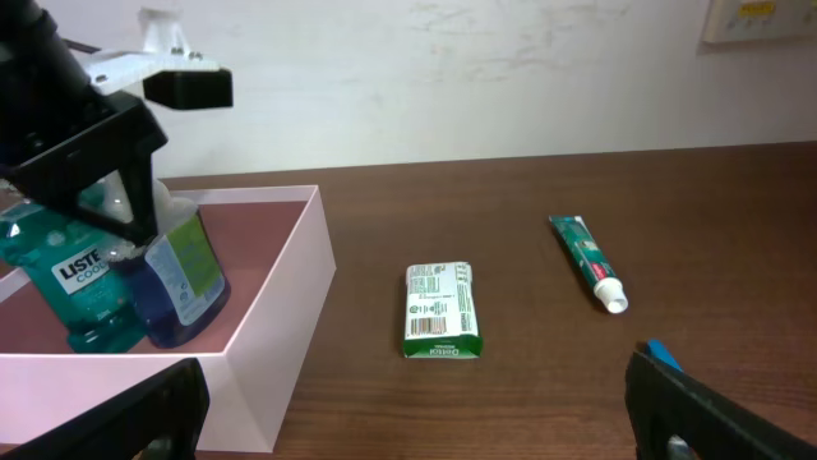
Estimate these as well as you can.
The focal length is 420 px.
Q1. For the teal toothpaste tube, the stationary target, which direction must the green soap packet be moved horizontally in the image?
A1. Right.

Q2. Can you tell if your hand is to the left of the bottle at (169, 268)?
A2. Nope.

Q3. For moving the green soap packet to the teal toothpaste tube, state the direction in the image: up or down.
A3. Up.

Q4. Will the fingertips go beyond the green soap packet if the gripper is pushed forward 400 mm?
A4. Yep.

